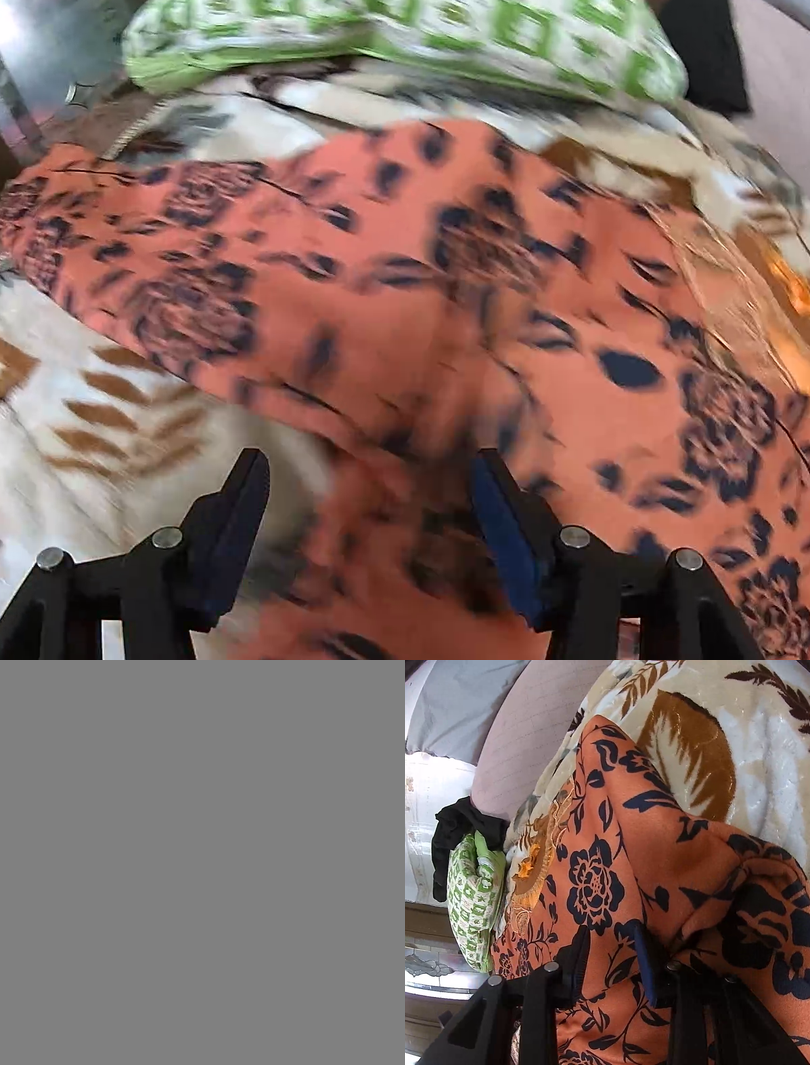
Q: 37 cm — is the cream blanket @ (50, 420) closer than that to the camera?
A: Yep.
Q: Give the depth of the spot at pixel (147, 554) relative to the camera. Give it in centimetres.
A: 5.9
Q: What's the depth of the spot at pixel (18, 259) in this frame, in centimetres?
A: 20.5
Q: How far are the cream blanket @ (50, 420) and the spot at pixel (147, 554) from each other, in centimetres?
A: 16.6
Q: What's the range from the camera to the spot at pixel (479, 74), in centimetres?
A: 27.8
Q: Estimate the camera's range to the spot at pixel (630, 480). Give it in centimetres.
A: 13.8
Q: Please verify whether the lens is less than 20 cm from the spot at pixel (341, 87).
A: Nope.
